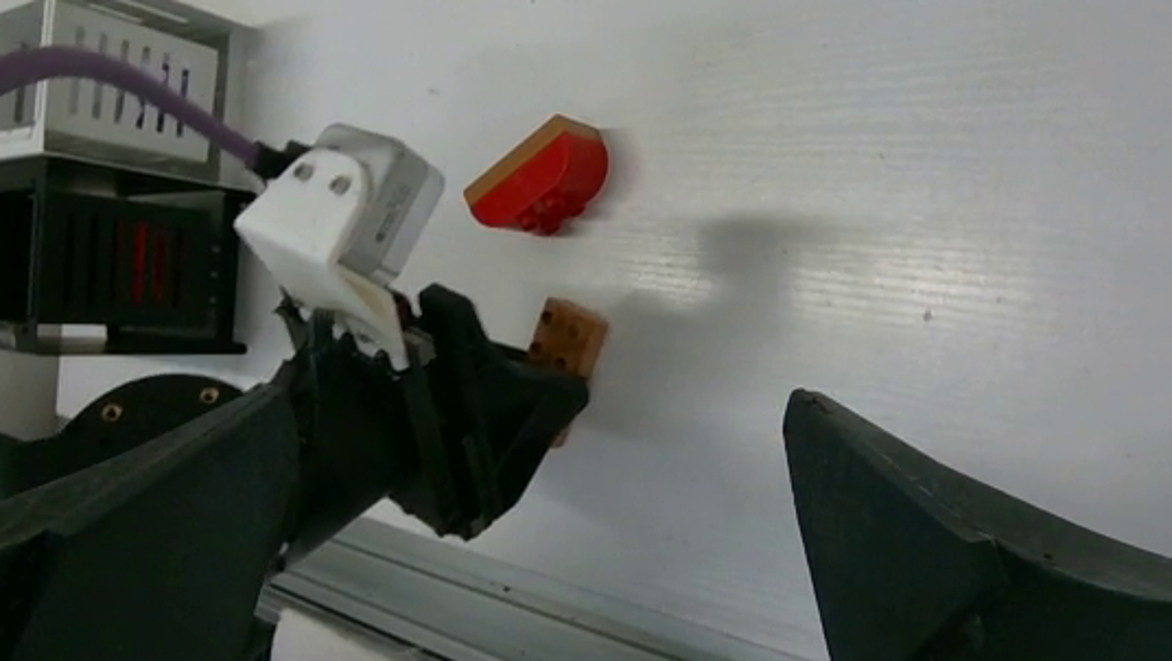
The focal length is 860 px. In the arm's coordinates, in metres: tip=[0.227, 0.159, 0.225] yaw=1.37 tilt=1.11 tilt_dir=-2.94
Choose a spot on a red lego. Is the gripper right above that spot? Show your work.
Red lego: at (543, 184)
Where the gripper would land: (909, 399)
Gap right in the picture ≈ -0.142 m
Gap up in the picture ≈ 0.092 m
Picture right, in the arm's axes = (cos(yaw), sin(yaw)) = (cos(1.37), sin(1.37)) = (0.199, 0.980)
Picture up, in the arm's axes = (-sin(yaw), cos(yaw)) = (-0.980, 0.199)
Move = gap right × picture right + gap up × picture up = -0.142 × (0.199, 0.980) + 0.092 × (-0.980, 0.199) = (-0.118, -0.121) m
Target = tip + move = (0.227, 0.159) + (-0.118, -0.121) = (0.109, 0.038) m
Length of the move = √((-0.118)² + (-0.121)²) = 0.169 m
Lined up (within 0.02 m)? 0.169 ≥ 0.02, so no
